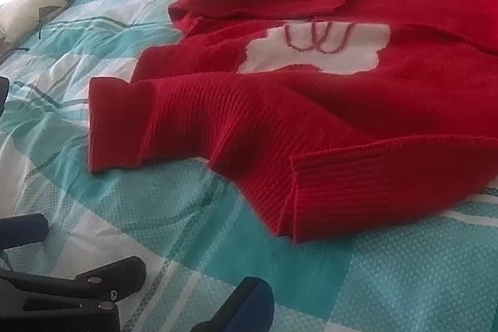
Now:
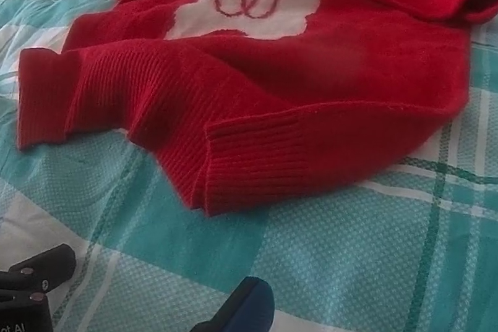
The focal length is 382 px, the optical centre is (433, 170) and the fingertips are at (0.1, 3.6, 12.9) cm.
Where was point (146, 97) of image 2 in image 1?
[227, 129]
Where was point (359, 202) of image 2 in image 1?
[442, 230]
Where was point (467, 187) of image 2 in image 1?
out of view
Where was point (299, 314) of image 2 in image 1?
out of view
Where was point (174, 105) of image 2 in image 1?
[257, 137]
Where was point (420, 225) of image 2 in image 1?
out of view
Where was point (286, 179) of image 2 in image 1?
[374, 209]
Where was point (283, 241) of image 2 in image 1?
[370, 267]
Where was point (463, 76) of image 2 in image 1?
out of view
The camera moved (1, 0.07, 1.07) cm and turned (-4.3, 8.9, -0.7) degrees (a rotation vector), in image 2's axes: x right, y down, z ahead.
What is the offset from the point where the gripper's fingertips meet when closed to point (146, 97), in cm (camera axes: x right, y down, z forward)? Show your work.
Match in image 1: (227, 129)
Lens distortion: too large to triangulate
Depth by eye ≈ 16.5 cm
Right of the camera ≈ -16.0 cm
Down from the camera ≈ -4.0 cm
From the fingertips = (right, down, depth) - fingertips = (-16.0, -4.0, 16.5) - (0.1, 3.6, 12.9) = (-16.1, -7.6, 3.6) cm
Would closing now pinch that exact spot? no
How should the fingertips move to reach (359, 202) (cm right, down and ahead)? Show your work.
Match in image 1: (442, 230)
Lens distortion: small
Without the rotation = (442, 230) rotated by (4.3, -8.9, 0.7) degrees = (382, 201)
Shift in x = 382 - 359 = 23 px
Pixels from centre = 382 - 433 = -51 px
Depth = (focal length × move right - pixels from centre × move ahead) / shift = (382 × 1 - (-51) × 1.07) / 23 = (382 - (-54.57)) / 23 = 436.57 / 23 = 19.0 cm
Right of the camera = (x - centre x) × depth / focal length = (359 - 433) × 19.0 / 382 = -3.7 cm
Down from the camera = (y - centre y) × depth / focal length = (202 - 170) × 19.0 / 382 = 1.6 cm
From the fingertips = (right, down, depth) - fingertips = (-3.7, 1.6, 19.0) - (0.1, 3.6, 12.9) = (-3.8, -2.0, 6.1) cm
Would closing now pinch that exact spot? no
